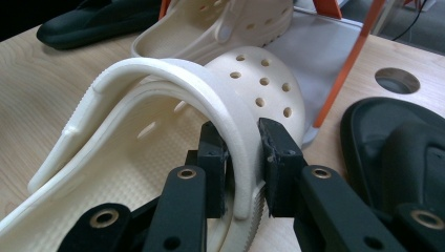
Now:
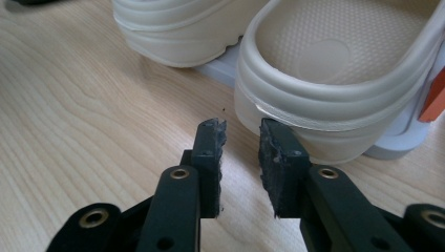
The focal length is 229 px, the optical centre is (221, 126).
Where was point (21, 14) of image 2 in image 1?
[56, 56]
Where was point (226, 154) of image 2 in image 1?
hidden
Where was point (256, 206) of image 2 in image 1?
hidden
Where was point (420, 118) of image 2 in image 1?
[313, 126]
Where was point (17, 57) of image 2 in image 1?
[57, 88]
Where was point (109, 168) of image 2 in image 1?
hidden
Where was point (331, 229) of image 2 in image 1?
on the gripper
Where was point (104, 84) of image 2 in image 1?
hidden
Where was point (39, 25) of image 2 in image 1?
[71, 65]
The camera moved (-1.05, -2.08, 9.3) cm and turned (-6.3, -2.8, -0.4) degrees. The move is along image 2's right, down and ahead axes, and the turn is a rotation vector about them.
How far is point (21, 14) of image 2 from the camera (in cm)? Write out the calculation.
In image 1: (56, 56)
Lens distortion: small
Corrected for the turn = (56, 56) rotated by (6.3, 2.8, 0.4) degrees = (67, 29)
Disparity in x = 67 - 21 = 46 px
Pixels from centre = 67 - 221 = -154 px
Depth = (focal length × move right - pixels from centre × move ahead) / disparity = (229 × (-1.05) - (-154) × 9.3) / 46 = (-240.45 - (-1432.2)) / 46 = 1191.75 / 46 = 25.9 cm
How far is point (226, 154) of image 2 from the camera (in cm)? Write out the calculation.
In image 1: hidden, so can't triangulate
Depth ≈ 14.7 cm
